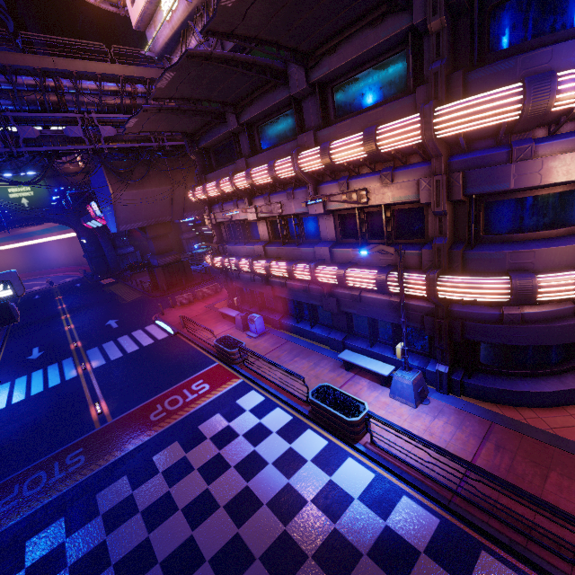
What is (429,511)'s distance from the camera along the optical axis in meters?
7.30

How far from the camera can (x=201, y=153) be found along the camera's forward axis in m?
19.0

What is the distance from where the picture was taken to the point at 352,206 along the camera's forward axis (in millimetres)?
11242

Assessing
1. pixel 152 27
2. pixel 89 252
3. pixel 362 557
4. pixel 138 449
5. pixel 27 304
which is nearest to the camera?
pixel 362 557

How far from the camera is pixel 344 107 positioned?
35.7 feet

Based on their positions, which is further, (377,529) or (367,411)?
(367,411)

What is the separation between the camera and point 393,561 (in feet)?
21.3

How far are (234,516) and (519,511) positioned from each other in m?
7.16

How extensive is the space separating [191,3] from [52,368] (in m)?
22.4

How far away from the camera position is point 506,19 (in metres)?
7.15

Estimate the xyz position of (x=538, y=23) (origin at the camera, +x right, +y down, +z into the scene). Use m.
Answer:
(6.04, -6.34, 6.91)

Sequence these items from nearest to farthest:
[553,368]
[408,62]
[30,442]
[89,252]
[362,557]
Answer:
1. [362,557]
2. [408,62]
3. [553,368]
4. [30,442]
5. [89,252]

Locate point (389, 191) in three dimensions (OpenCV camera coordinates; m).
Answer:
(3.52, -3.31, 9.94)

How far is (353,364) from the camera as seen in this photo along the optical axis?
43.9ft

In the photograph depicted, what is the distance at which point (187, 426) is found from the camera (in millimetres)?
11789

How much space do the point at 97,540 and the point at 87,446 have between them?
4.64 meters

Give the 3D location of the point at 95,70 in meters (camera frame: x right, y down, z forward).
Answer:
(-13.63, -15.41, 20.42)

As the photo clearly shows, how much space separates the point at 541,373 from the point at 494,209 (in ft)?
18.7

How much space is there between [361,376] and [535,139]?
9.73 meters

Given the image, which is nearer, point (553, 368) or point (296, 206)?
point (553, 368)

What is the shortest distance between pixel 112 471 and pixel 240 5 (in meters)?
14.9

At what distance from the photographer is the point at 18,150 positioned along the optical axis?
1972 cm

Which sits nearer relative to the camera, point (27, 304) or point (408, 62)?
point (408, 62)
